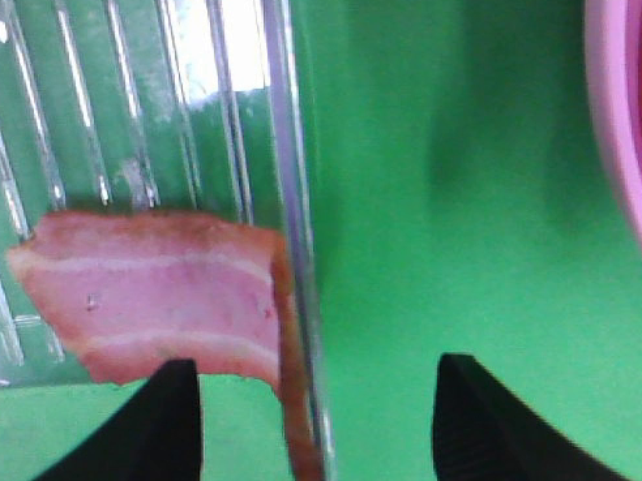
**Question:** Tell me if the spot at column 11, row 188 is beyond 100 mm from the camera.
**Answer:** Yes

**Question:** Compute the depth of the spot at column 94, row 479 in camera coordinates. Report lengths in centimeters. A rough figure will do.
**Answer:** 8 cm

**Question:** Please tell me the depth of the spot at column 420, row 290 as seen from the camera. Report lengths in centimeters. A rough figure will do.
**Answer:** 17 cm

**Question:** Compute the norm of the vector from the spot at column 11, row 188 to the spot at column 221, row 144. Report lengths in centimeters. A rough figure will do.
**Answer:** 5 cm

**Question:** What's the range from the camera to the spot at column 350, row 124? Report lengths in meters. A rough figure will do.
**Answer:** 0.15 m

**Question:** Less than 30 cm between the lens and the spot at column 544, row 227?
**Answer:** Yes

